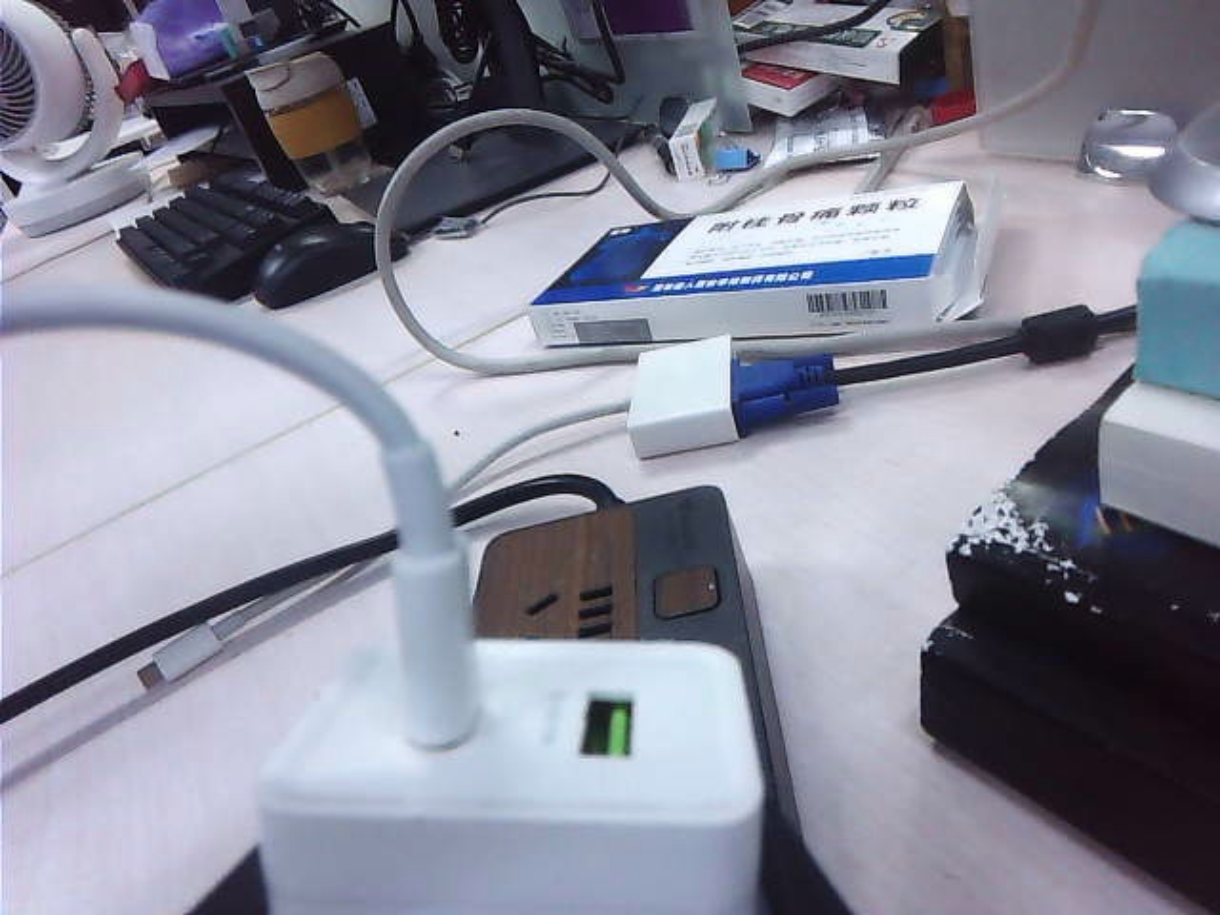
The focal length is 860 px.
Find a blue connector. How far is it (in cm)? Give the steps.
Pixel: (776, 389)
Opposite edges: (733, 397), (836, 390)
Size in the image = sqrt((836 - 733)^2 + (397 - 390)^2) = 103 px
Actual size: about 3.6 cm
Depth = focal length * actual size / size in the image = 860 * 3.6 / 103 = 30.1 cm
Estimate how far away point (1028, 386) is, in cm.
29.4
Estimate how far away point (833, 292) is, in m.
0.349
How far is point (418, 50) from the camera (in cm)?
112.9
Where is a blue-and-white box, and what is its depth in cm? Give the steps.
Pixel: (832, 265)
Opposite edges: (533, 304), (979, 247)
Size in the image = sqrt((979 - 533)^2 + (304 - 247)^2) = 450 px
Actual size: about 20.2 cm
Depth = focal length * actual size / size in the image = 860 * 20.2 / 450 = 38.6 cm
